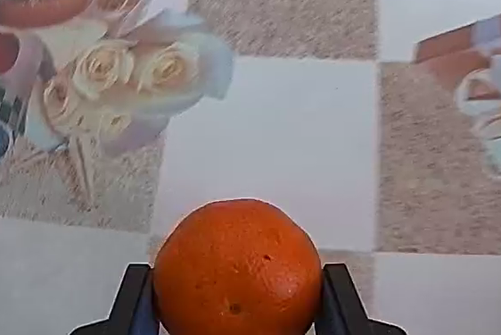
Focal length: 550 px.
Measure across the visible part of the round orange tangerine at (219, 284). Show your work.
Physical size ≈ 3.5 cm
Endpoints: (154, 284), (321, 284)
Size in the image = 321 - 154 = 167 px
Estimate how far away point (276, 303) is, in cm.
10.5
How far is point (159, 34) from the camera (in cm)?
19.0
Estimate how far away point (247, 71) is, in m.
0.179
